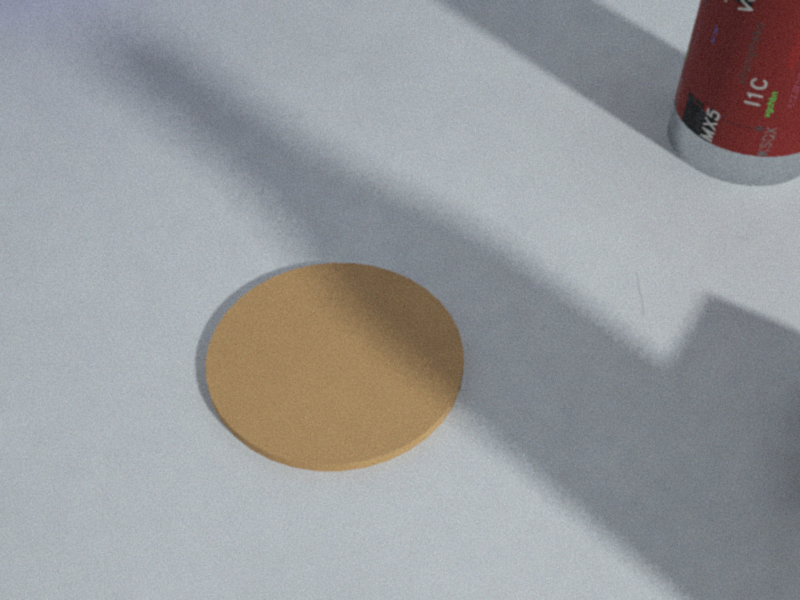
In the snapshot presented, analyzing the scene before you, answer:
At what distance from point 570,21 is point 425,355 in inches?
8.88

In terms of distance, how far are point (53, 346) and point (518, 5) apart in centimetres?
28.3

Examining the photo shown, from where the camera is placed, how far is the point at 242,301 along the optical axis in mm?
327

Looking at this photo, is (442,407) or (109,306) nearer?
(442,407)

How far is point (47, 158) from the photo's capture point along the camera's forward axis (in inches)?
15.19

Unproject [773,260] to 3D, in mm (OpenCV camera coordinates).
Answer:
(139, -15, 347)

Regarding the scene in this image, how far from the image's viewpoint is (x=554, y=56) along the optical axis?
0.437m

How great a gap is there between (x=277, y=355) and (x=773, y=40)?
0.205 meters

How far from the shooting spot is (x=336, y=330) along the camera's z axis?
31.8 cm

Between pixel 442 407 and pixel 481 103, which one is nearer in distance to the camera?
pixel 442 407

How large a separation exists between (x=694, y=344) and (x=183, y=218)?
195 mm

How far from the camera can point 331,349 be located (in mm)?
313

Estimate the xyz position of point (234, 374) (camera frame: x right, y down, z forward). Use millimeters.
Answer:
(-54, 24, 306)

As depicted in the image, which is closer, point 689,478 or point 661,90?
point 689,478

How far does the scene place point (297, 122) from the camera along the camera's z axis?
40.3 centimetres

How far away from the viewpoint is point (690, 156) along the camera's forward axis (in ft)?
1.252

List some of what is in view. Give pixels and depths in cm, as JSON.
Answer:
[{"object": "coaster", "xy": [335, 366], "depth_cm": 30.8}]

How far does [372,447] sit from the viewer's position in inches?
11.29
